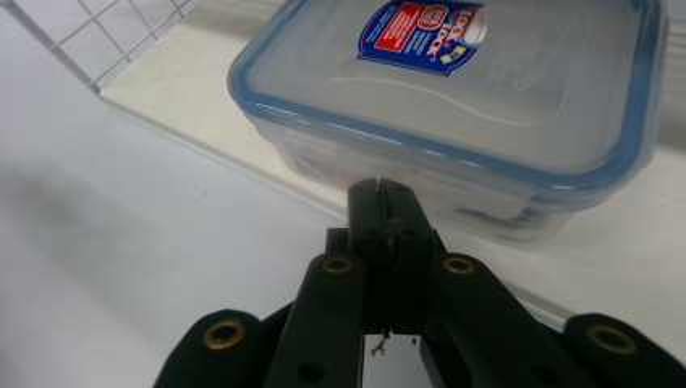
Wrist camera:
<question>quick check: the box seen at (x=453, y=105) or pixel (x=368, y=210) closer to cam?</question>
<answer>Pixel (x=368, y=210).</answer>
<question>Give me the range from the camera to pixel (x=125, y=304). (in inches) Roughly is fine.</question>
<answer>6 inches.</answer>
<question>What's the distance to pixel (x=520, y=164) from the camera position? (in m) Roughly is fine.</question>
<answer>0.09 meters.</answer>
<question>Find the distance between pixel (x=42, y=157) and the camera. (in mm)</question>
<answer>215 millimeters.</answer>
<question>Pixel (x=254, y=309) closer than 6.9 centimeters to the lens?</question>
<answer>No.</answer>
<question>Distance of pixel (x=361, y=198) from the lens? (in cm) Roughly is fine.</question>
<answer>9 centimeters.</answer>
